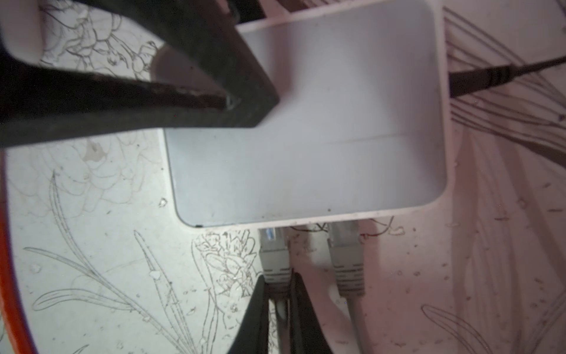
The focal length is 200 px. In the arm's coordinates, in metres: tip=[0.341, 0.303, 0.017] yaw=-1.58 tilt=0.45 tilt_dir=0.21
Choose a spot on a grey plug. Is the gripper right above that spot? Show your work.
Grey plug: at (274, 257)
Spot straight below the gripper: (275, 286)
Gap right in the picture ≈ 0.001 m
Gap up in the picture ≈ 0.018 m
Picture right, in the arm's axes = (cos(yaw), sin(yaw)) = (cos(-1.58), sin(-1.58)) = (-0.009, -1.000)
Picture up, in the arm's axes = (-sin(yaw), cos(yaw)) = (1.000, -0.009)
Move = gap right × picture right + gap up × picture up = 0.001 × (-0.009, -1.000) + 0.018 × (1.000, -0.009) = (0.018, -0.001) m
Target = tip + move = (0.341, 0.303) + (0.018, -0.001) = (0.359, 0.302) m
Length of the move = √(0.018² + (-0.001)²) = 0.018 m
Lined up (within 0.02 m)? 0.018 < 0.02, so yes
